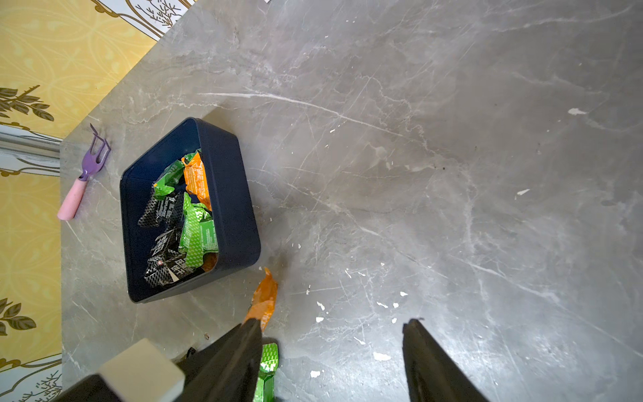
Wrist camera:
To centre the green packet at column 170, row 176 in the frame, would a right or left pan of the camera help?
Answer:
left
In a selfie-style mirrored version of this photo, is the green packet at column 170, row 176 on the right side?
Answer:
yes
